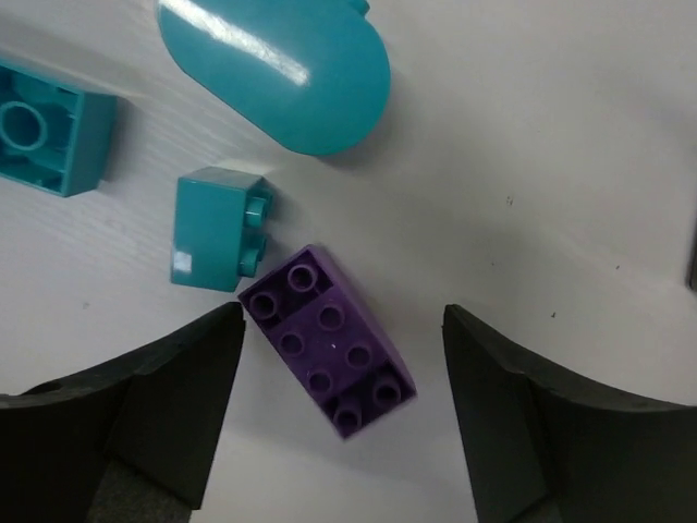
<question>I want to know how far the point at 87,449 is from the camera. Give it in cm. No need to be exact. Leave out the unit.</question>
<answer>7</answer>
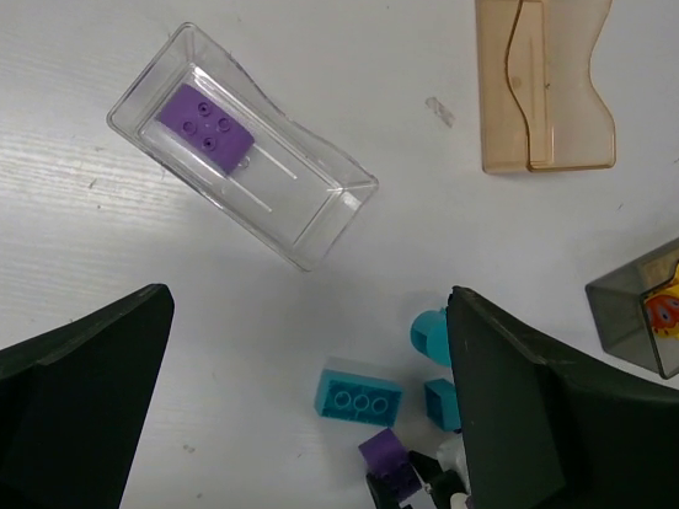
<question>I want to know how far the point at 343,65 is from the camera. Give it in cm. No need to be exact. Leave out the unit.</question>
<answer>38</answer>
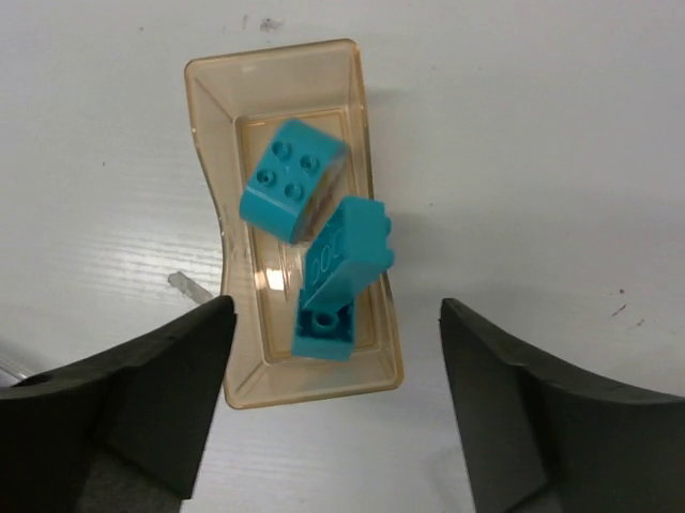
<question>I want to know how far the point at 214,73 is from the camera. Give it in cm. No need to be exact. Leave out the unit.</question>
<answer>19</answer>
